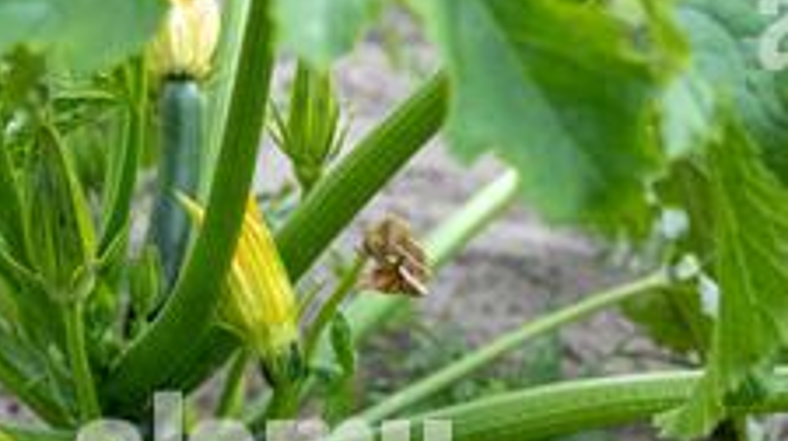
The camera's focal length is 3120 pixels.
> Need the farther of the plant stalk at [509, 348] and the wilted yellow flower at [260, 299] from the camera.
the plant stalk
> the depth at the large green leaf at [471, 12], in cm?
about 93.7 cm
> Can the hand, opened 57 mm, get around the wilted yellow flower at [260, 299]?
yes
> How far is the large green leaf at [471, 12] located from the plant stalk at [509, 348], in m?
about 0.538 m
